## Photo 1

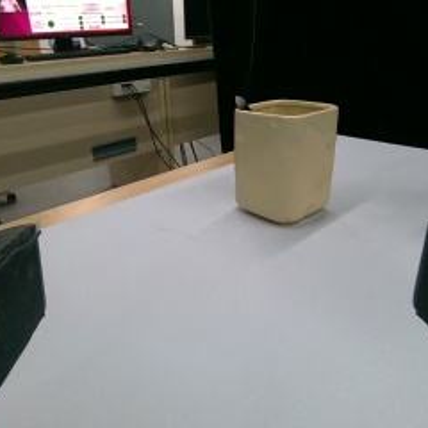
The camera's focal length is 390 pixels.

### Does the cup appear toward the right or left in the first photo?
right

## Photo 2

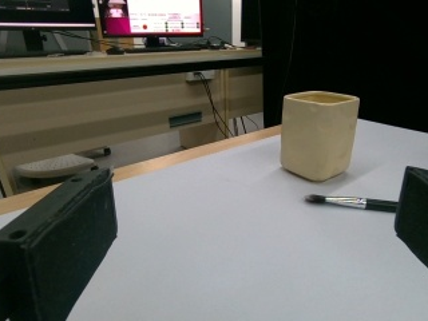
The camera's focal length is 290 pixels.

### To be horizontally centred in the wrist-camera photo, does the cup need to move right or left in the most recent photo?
left

